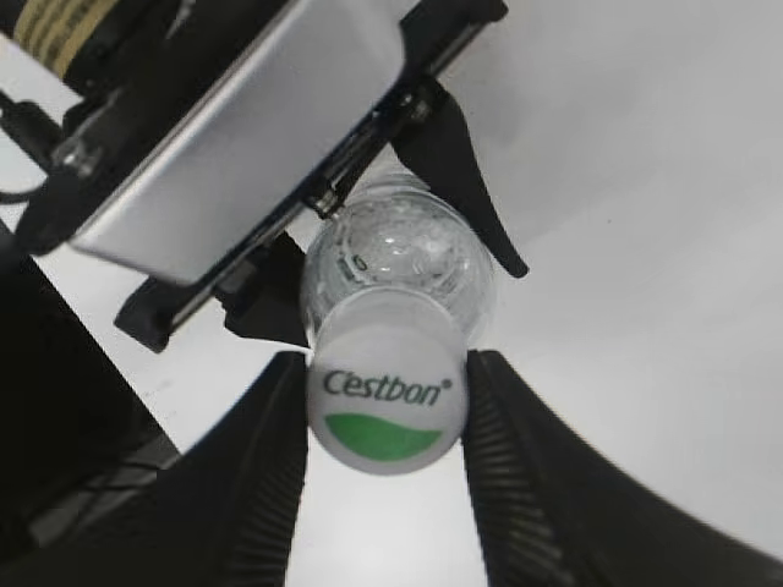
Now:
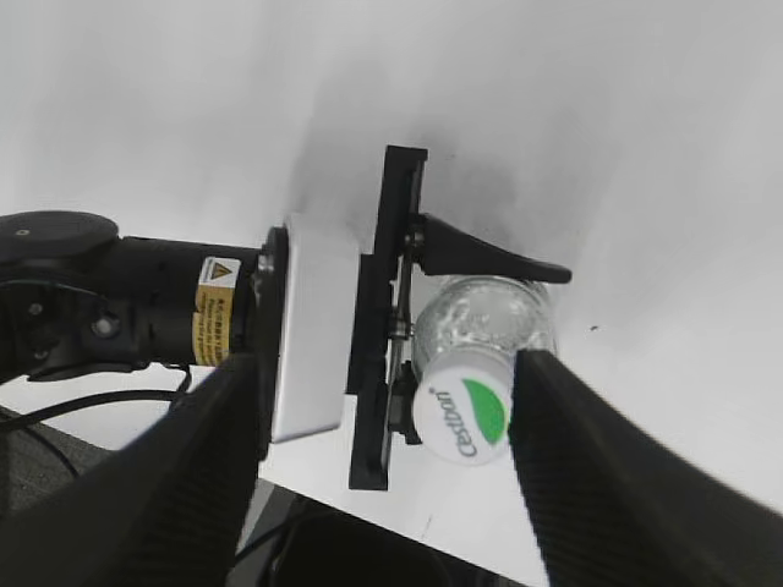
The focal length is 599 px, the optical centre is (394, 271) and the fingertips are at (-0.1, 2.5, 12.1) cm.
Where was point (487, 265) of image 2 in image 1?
[464, 197]
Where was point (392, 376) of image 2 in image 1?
[262, 238]
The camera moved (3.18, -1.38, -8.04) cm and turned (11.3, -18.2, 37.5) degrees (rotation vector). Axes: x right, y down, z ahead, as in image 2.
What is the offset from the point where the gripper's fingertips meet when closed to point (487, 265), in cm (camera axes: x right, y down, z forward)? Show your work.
In image 1: (464, 197)
Lens distortion: small
Without the rotation = (464, 197) rotated by (-11.3, 18.2, -37.5) degrees = (628, 214)
Parallax in x = 628 - 487 = 141 px
Pixels from centre = 628 - 394 = 234 px
Depth = (focal length × move right - pixels from centre × move ahead) / parallax = (599 × 3.18 - 234 × (-8.04)) / 141 = (1904.82 - (-1881.36)) / 141 = 3786.18 / 141 = 26.9 cm
Right of the camera = (x - centre x) × depth / focal length = (487 - 394) × 26.9 / 599 = 4.2 cm
Down from the camera = (y - centre y) × depth / focal length = (265 - 271) × 26.9 / 599 = -0.3 cm
Offset = (right, down, depth) - fingertips = (4.2, -0.3, 26.9) - (-0.1, 2.5, 12.1) = (4.3, -2.8, 14.8) cm
Is that point where the fingertips would close? no
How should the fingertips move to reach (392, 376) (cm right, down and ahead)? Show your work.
In image 1: (262, 238)
Lens distortion: small
Without the rotation = (262, 238) rotated by (-11.3, 18.2, -37.5) degrees = (486, 376)
Parallax in x = 486 - 392 = 94 px
Pixels from centre = 486 - 394 = 92 px
Depth = (focal length × move right - pixels from centre × move ahead) / parallax = (599 × 3.18 - 92 × (-8.04)) / 94 = (1904.82 - (-739.68)) / 94 = 2644.5 / 94 = 28.1 cm
Right of the camera = (x - centre x) × depth / focal length = (392 - 394) × 28.1 / 599 = -0.1 cm
Down from the camera = (y - centre y) × depth / focal length = (376 - 271) × 28.1 / 599 = 4.9 cm
Offset = (right, down, depth) - fingertips = (-0.1, 4.9, 28.1) - (-0.1, 2.5, 12.1) = (0.0, 2.4, 16.0) cm
Is that point where the fingertips would close? no
